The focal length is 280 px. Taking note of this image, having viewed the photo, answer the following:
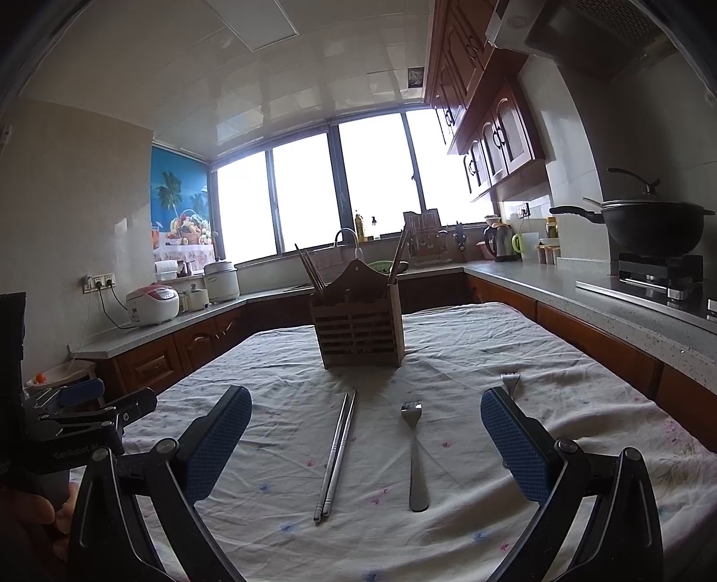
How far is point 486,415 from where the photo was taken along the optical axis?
0.337 feet

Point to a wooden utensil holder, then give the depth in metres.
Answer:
[360, 331], 0.463 metres

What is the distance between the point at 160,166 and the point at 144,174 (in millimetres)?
363

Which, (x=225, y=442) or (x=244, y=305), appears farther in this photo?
(x=244, y=305)

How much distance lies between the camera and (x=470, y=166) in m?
1.715

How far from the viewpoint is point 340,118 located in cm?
210.6

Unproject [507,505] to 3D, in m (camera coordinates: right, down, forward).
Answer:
(0.105, 0.145, 0.142)

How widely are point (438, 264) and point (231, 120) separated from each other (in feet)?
6.730

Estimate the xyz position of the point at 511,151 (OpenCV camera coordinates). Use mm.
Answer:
(723, -763, 1057)

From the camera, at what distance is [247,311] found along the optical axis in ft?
5.840

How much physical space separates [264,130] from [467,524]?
282.3 centimetres

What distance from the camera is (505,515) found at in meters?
0.136

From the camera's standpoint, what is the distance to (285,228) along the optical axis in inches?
95.66

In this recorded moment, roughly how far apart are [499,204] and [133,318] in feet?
9.212

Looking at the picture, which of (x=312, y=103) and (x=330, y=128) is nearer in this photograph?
(x=312, y=103)

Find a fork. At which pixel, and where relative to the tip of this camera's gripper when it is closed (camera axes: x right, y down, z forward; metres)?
(414, 452), offset (0.046, 0.102, 0.106)

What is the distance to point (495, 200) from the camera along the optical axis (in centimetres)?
206.8

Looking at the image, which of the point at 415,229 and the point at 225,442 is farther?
the point at 415,229

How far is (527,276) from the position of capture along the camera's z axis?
815 mm
